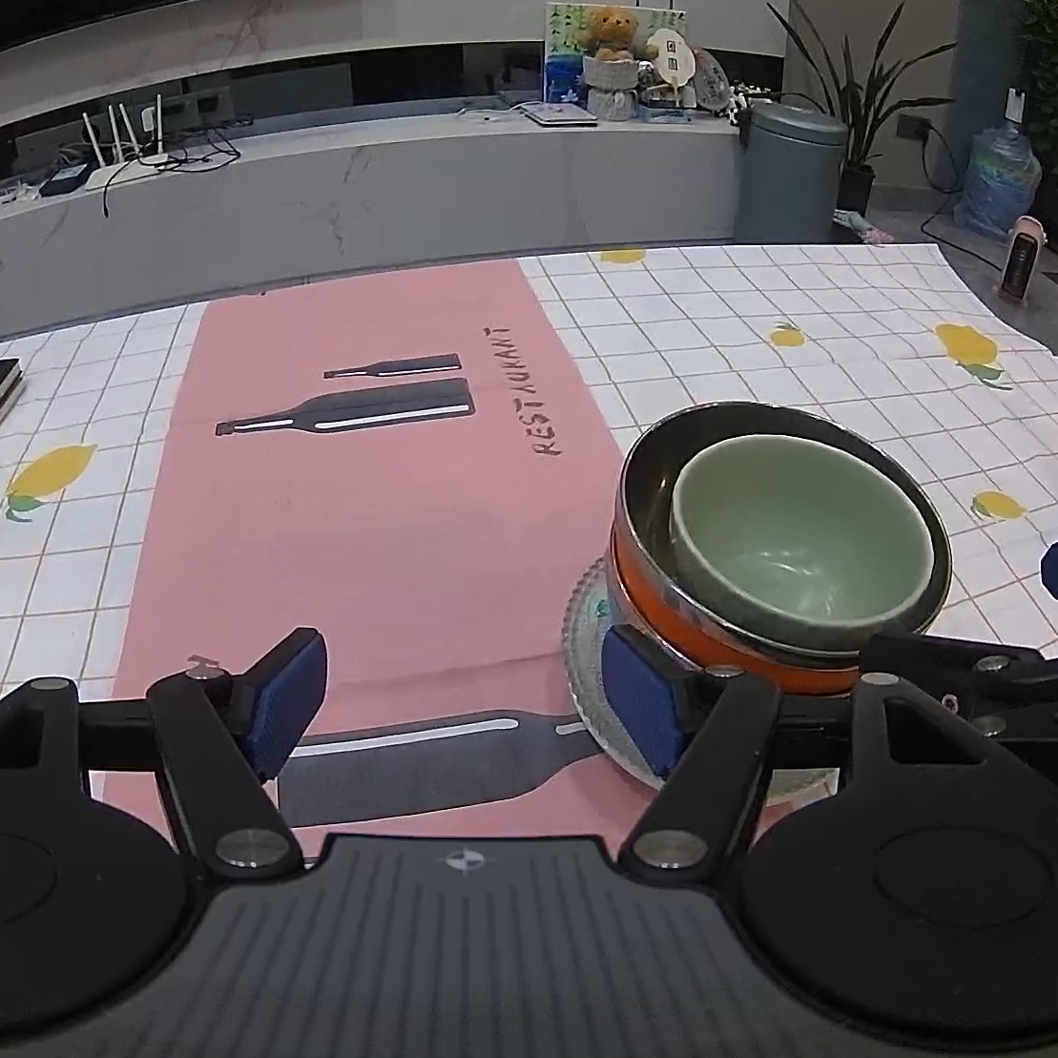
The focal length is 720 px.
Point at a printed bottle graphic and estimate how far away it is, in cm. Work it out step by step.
Position in the image: (430, 400)
Edges: (216, 427), (471, 394)
Span in pixels = √((471 - 216)² + (427 - 394)²) = 257 px
Actual span ≈ 17.3 cm
Depth = focal length × actual span / span in pixels = 720 × 17.3 / 257 = 48.5 cm
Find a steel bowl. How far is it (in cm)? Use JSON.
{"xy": [642, 564], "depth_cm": 20.9}
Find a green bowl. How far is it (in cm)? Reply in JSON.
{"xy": [791, 538], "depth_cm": 25.3}
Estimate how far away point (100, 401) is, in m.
0.493
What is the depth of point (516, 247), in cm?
161.4
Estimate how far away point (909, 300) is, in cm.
59.9
